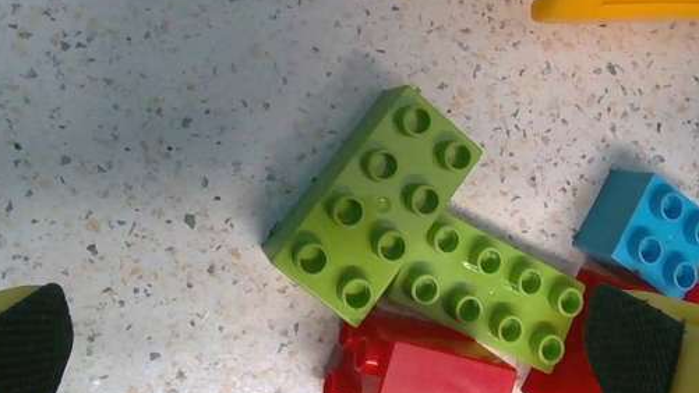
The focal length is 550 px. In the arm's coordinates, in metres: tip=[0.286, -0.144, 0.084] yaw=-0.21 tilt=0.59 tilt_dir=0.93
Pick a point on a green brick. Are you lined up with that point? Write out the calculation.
Green brick: pixel (343, 243)
Going straight down, the gripper lands at: (273, 256)
Error right in the picture ≈ 0.019 m
Error up in the picture ≈ 0.003 m
Picture right, in the arm's axes = (cos(yaw), sin(yaw)) = (cos(-0.21), sin(-0.21)) = (0.978, -0.208)
Picture up, in the arm's axes = (-sin(yaw), cos(yaw)) = (0.208, 0.978)
Move = error right × picture right + error up × picture up = 0.019 × (0.978, -0.208) + 0.003 × (0.208, 0.978) = (0.019, -0.001) m
Target = tip + move = (0.286, -0.144) + (0.019, -0.001) = (0.305, -0.145) m
Length of the move = √(0.019² + (-0.001)²) = 0.019 m
Lined up (within 0.02 m)? 0.019 < 0.02, so yes
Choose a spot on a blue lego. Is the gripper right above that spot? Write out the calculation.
Blue lego: pixel (642, 226)
Going straight down, the gripper lands at: (273, 256)
Error right in the picture ≈ 0.119 m
Error up in the picture ≈ 0.005 m
Picture right, in the arm's axes = (cos(yaw), sin(yaw)) = (cos(-0.21), sin(-0.21)) = (0.978, -0.208)
Picture up, in the arm's axes = (-sin(yaw), cos(yaw)) = (0.208, 0.978)
Move = error right × picture right + error up × picture up = 0.119 × (0.978, -0.208) + 0.005 × (0.208, 0.978) = (0.117, -0.020) m
Target = tip + move = (0.286, -0.144) + (0.117, -0.020) = (0.403, -0.164) m
Length of the move = √(0.117² + (-0.020)²) = 0.119 m
Lined up (within 0.02 m)? 0.119 ≥ 0.02, so no
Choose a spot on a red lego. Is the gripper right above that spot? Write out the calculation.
Red lego: pixel (415, 386)
Going straight down, the gripper lands at: (273, 256)
Error right in the picture ≈ 0.035 m
Error up in the picture ≈ -0.033 m
Picture right, in the arm's axes = (cos(yaw), sin(yaw)) = (cos(-0.21), sin(-0.21)) = (0.978, -0.208)
Picture up, in the arm's axes = (-sin(yaw), cos(yaw)) = (0.208, 0.978)
Move = error right × picture right + error up × picture up = 0.035 × (0.978, -0.208) + (-0.033) × (0.208, 0.978) = (0.027, -0.040) m
Target = tip + move = (0.286, -0.144) + (0.027, -0.040) = (0.313, -0.184) m
Length of the move = √(0.027² + (-0.040)²) = 0.048 m
Lined up (within 0.02 m)? 0.048 ≥ 0.02, so no
